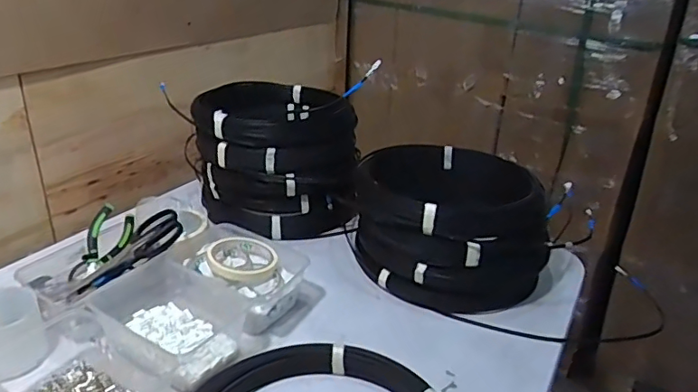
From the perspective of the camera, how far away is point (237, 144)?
83.0 cm

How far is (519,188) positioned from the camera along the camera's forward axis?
801mm

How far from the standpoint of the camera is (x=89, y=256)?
72.8 centimetres

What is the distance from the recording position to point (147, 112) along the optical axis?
3.552 ft

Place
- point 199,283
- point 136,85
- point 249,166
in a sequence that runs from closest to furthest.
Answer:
1. point 199,283
2. point 249,166
3. point 136,85

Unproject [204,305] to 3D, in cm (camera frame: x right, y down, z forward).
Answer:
(-19.2, 14.6, 70.6)

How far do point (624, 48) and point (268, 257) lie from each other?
3.368 feet

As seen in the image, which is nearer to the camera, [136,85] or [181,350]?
[181,350]

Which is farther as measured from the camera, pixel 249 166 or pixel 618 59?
pixel 618 59

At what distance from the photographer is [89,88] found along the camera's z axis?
0.967 meters

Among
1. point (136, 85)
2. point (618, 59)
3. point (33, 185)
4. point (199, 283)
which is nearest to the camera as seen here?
point (199, 283)

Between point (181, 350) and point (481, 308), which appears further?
point (481, 308)

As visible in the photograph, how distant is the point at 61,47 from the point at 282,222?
1.573ft

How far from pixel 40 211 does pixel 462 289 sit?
756mm

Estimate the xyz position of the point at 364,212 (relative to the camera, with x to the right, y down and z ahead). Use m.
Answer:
(0.023, 0.024, 0.769)

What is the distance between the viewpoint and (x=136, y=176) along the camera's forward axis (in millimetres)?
1114

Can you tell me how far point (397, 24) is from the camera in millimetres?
1514

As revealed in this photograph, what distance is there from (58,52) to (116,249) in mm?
391

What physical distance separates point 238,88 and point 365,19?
692 millimetres

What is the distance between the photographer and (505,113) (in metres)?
1.445

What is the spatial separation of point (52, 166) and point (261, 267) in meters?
0.492

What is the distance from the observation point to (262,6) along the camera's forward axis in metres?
1.599

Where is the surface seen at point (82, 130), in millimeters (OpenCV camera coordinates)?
(-494, -121, 984)
